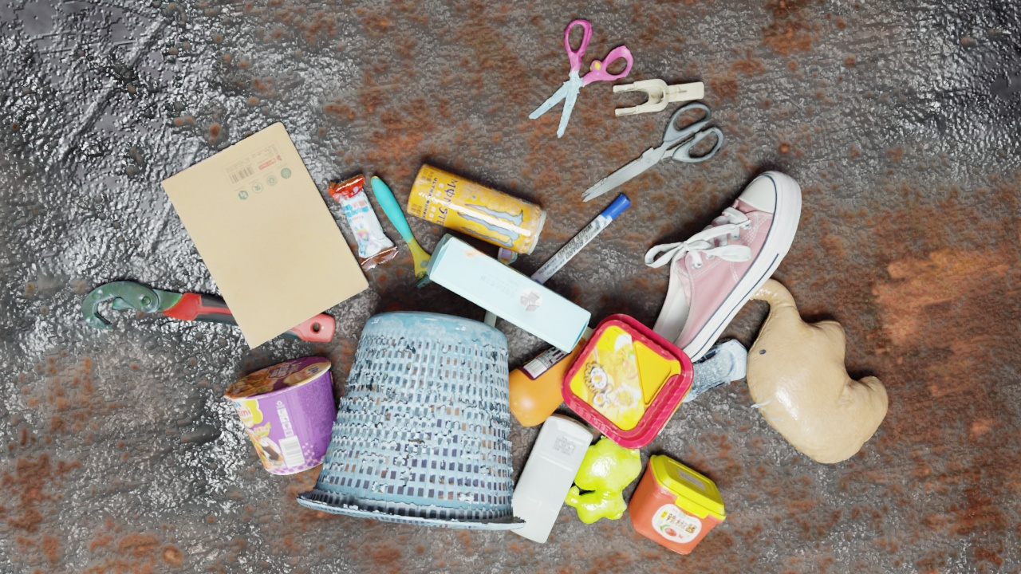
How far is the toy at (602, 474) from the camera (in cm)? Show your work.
Edge pixels: (619, 445), (587, 523)
True span ≈ 9.9 cm
Span in the image = √((619 - 587)² + (523 - 445)²) = 84 px
Focal length ≈ 730 px
Distance from the camera = focal length · true span / span in the image = 730 · 9.9 / 84 = 86.0 cm
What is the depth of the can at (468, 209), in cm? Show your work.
Edge pixels: (411, 186), (540, 234)
True span ≈ 15.0 cm
Span in the image = √((540 - 411)² + (234 - 186)²) = 138 px
Distance from the camera = focal length · true span / span in the image = 730 · 15.0 / 138 = 79.3 cm
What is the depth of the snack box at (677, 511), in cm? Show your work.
Edge pixels: (642, 476), (723, 520)
True span ≈ 10.6 cm
Span in the image = √((723 - 642)² + (520 - 476)²) = 92 px
Distance from the camera = focal length · true span / span in the image = 730 · 10.6 / 92 = 84.1 cm
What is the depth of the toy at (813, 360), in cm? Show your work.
Edge pixels: (753, 297), (884, 417)
True span ≈ 20.3 cm
Span in the image = √((884 - 753)² + (417 - 297)²) = 178 px
Distance from the camera = focal length · true span / span in the image = 730 · 20.3 / 178 = 83.3 cm
